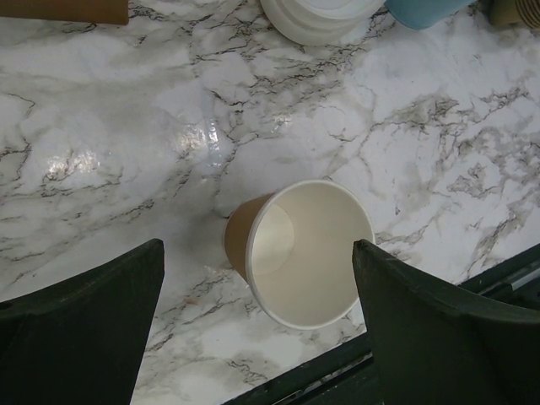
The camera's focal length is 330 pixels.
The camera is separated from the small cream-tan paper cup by 11 in.
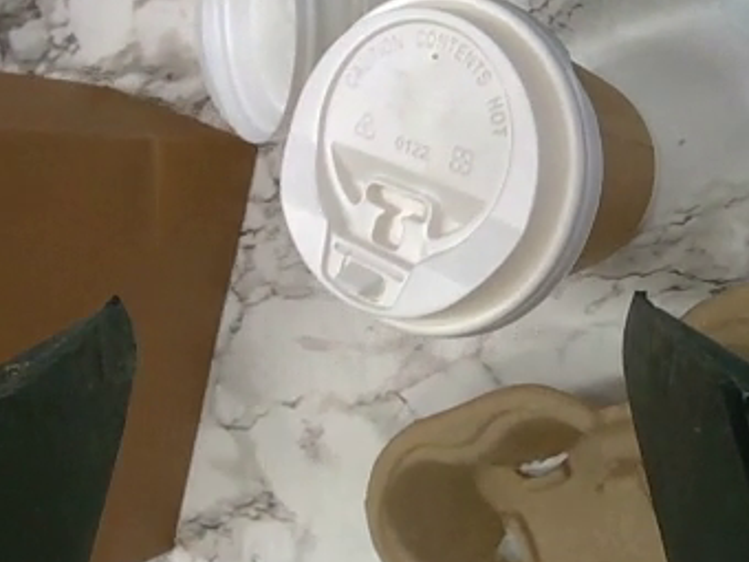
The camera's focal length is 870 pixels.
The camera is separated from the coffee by 8 in.
